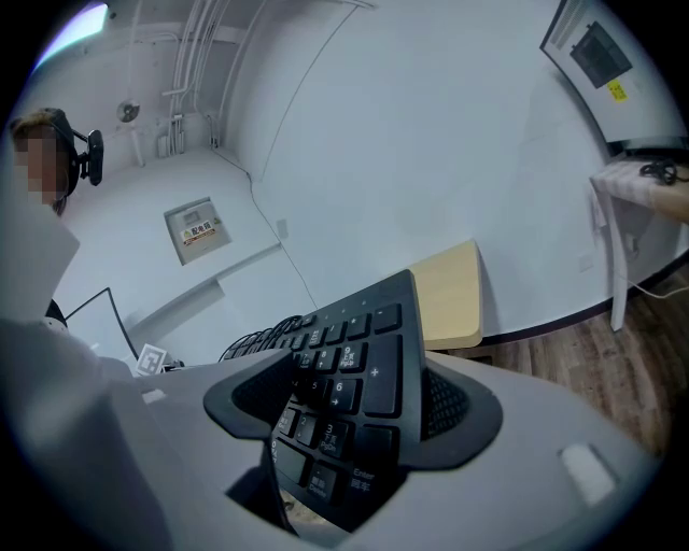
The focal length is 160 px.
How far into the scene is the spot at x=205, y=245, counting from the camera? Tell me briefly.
Estimated at 1169mm.
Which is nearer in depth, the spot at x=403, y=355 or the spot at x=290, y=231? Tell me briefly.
The spot at x=403, y=355.
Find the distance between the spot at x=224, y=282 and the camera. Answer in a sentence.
That's 1193mm.
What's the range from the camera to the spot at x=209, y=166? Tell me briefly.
About 1352mm from the camera.
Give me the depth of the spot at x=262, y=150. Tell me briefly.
Roughly 1228mm.
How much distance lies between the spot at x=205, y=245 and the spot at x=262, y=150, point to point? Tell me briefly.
Just about 1034mm.
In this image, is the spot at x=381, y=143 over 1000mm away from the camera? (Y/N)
N
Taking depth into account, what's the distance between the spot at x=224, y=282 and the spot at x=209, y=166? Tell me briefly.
roughly 1439mm
